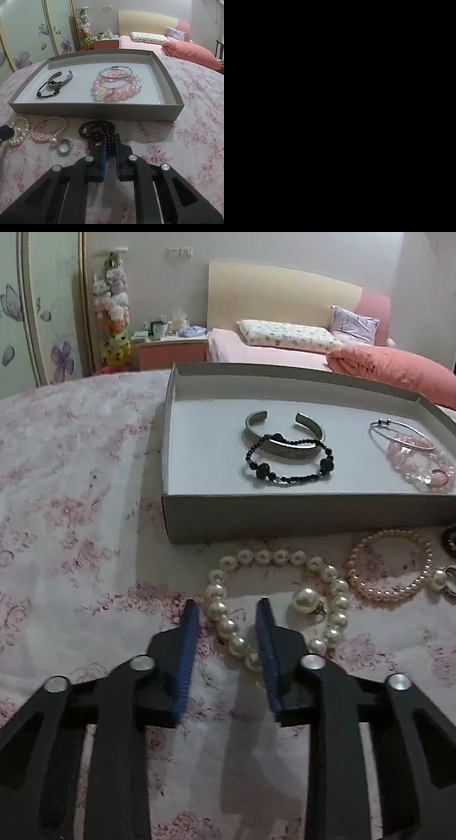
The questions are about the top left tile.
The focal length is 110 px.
Prompt: Give an estimate of the distance between the bedside cabinet at 106,43 and the bed at 145,45. Answer in centimetres.
Response: 70.8 centimetres.

Prompt: Depth to the grey tray at 93,110, please. Answer in centimetres.
Response: 13.1 centimetres.

Prompt: Give me the depth of the folded salmon quilt at 192,53. Answer in centimetres.
Response: 72.2 centimetres.

Prompt: need distance the grey tray at 93,110 to the folded salmon quilt at 192,53
Answer in centimetres.
Response: 119.0 centimetres.

Prompt: In this photo, does point 67,145 lie less than 6 centimetres from the point the shot was taken from?
Response: Nope.

Prompt: Need depth of point 107,192 from the camera. Answer in centimetres.
Response: 8.8 centimetres.

